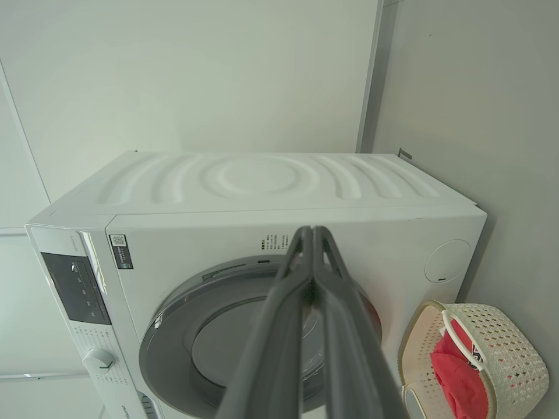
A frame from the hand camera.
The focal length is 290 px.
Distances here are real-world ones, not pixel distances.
distance from the spot at (392, 323) to the spot at (312, 134)	71.1cm
the spot at (291, 138) rearward offset from the spot at (392, 323)	48.8cm
the spot at (365, 31) camera distance	94.3cm
direct distance the spot at (291, 138)–the spot at (390, 304)	69.5cm
